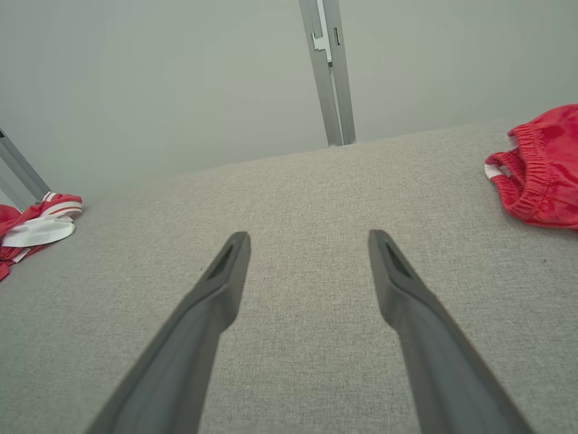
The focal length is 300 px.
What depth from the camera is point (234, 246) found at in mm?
101

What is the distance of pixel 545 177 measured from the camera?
0.754ft

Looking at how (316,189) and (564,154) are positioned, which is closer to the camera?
(564,154)

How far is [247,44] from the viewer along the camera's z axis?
67.7 cm

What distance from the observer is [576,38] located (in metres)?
0.57

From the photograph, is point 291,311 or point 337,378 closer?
point 337,378

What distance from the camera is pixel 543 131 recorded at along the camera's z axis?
268 mm

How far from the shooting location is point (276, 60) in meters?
0.69

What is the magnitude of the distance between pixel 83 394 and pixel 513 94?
0.91 metres

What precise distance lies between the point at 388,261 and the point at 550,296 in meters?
0.19

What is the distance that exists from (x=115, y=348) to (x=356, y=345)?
0.21 meters

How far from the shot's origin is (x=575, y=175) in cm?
21.8

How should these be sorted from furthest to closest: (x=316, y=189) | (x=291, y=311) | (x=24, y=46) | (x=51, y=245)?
(x=24, y=46) → (x=51, y=245) → (x=316, y=189) → (x=291, y=311)

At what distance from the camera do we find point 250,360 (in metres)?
0.23

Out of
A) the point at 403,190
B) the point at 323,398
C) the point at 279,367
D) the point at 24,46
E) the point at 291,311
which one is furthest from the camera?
the point at 24,46

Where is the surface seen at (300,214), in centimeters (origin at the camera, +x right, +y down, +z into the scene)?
(1.3, -0.2, 34.1)

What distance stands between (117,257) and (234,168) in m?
0.23

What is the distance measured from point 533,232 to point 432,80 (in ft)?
1.80

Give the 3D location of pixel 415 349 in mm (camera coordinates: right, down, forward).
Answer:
(30, 31, 69)

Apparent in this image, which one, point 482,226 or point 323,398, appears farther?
point 482,226

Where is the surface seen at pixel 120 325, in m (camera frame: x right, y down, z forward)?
(-0.160, 0.104, 0.285)

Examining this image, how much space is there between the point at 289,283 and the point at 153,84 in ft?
2.37

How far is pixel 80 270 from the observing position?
372 mm
